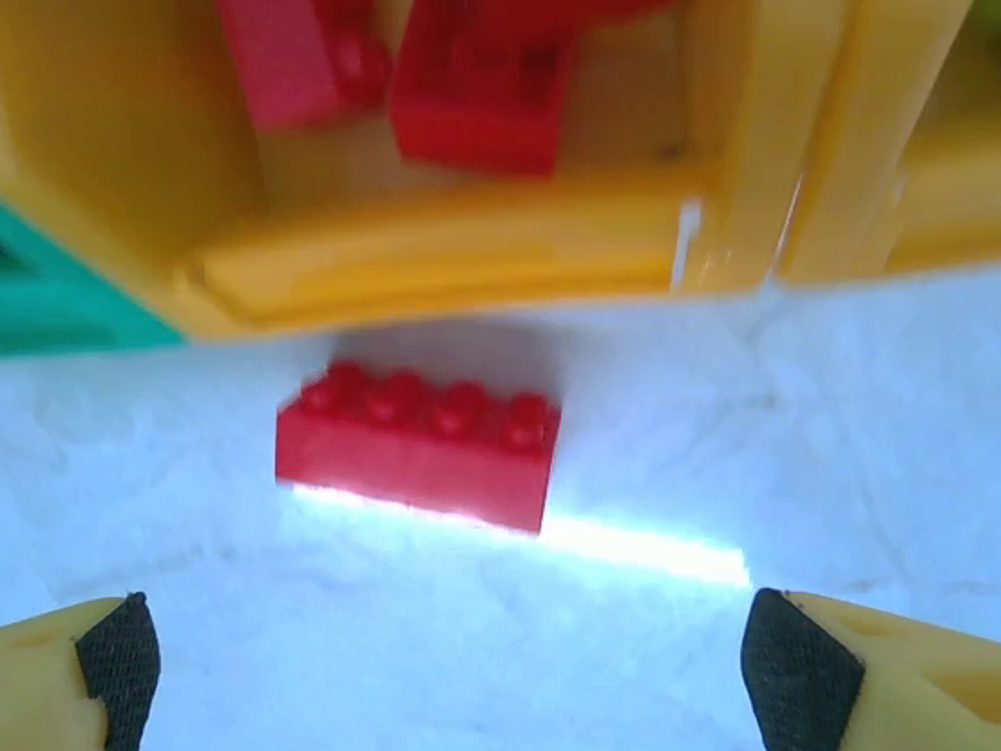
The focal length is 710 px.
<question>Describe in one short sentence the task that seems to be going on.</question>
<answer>The gripper seems to be picking up toy bricks to sort into bins by colour.</answer>
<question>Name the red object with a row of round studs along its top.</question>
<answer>a toy building brick</answer>
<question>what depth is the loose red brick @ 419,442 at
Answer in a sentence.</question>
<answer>From where the picture was taken, the loose red brick @ 419,442 is about 6.2 inches away.</answer>
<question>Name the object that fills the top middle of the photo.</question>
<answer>a yellow-orange plastic bin</answer>
